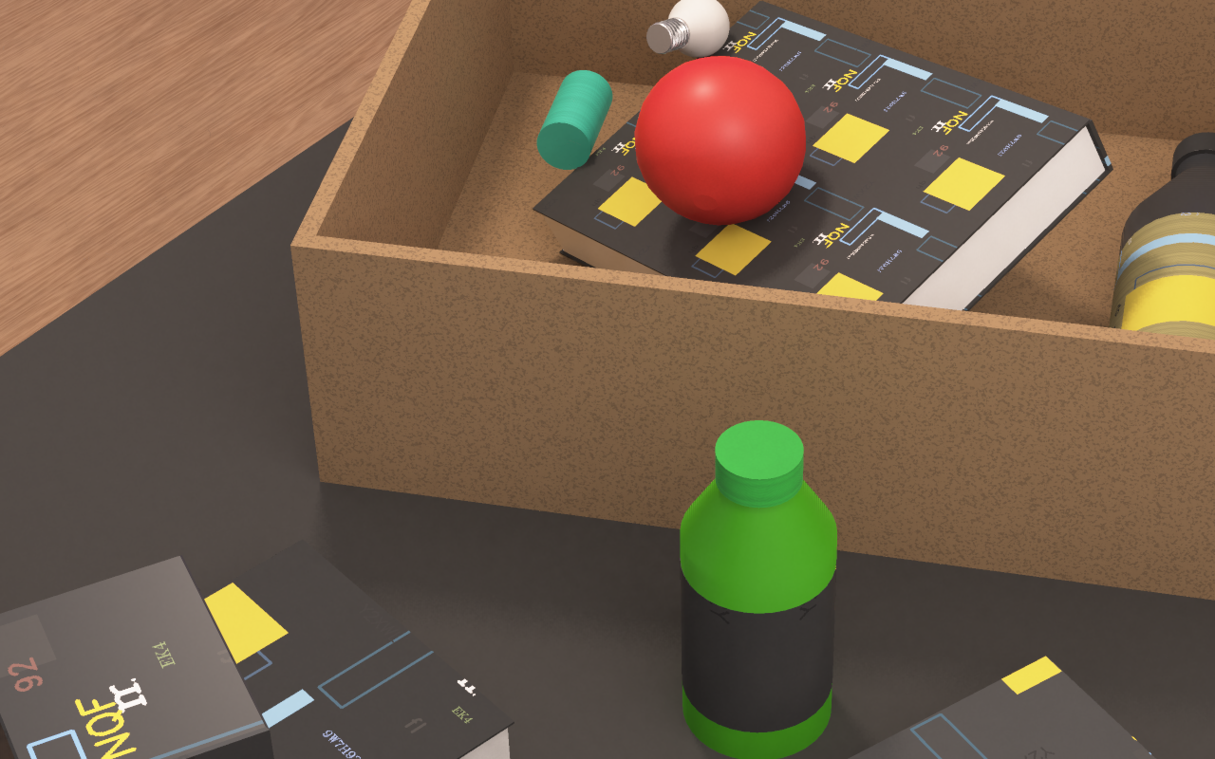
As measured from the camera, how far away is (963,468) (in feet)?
3.503

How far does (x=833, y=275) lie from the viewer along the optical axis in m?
1.114

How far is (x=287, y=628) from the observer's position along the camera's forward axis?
1.047 m

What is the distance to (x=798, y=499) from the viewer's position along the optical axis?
0.972 metres

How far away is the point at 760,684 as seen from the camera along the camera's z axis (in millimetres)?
1002

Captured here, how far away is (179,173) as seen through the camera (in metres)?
2.424

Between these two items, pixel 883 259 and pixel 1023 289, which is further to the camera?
pixel 1023 289

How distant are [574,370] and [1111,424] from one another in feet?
0.658

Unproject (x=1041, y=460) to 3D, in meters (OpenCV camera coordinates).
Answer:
(0.161, 0.030, 1.057)

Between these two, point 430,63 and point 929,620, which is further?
point 430,63

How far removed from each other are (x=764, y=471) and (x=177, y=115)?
1611 mm

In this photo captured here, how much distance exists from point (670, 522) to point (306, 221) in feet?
0.607

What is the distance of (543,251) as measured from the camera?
1253 millimetres

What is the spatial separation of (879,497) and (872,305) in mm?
90

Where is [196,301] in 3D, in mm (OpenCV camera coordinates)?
(-178, -34, 1238)

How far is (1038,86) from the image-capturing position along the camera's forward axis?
1301 millimetres

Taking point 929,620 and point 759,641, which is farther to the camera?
point 929,620
